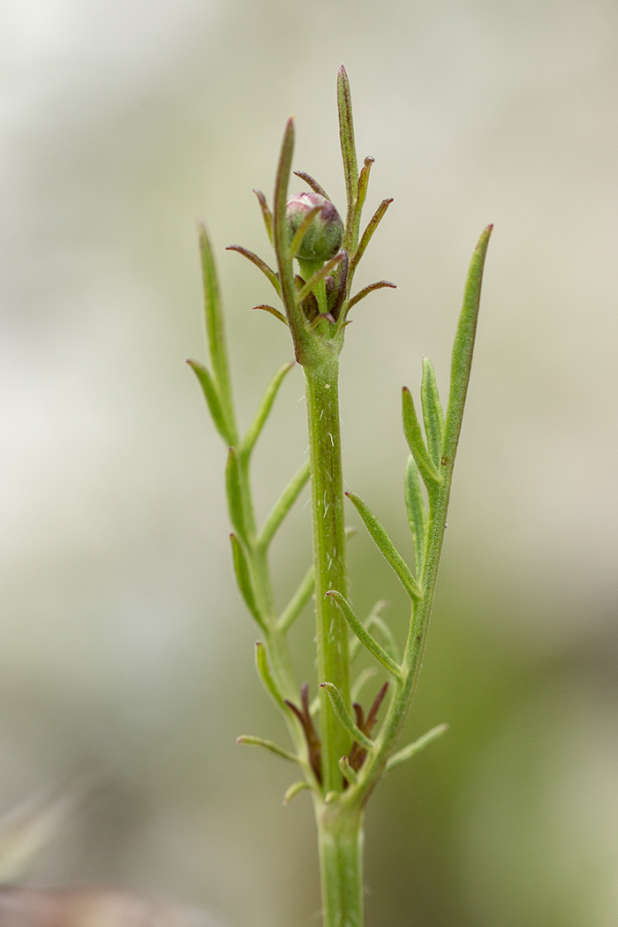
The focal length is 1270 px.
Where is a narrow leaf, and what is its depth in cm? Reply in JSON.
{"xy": [464, 348], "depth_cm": 10.7}
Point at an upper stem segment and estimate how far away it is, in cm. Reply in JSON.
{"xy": [327, 553], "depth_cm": 10.9}
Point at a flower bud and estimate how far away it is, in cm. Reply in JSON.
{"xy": [318, 228], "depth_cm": 10.1}
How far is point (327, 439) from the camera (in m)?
0.104
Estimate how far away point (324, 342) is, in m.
0.104
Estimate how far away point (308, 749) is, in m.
0.118
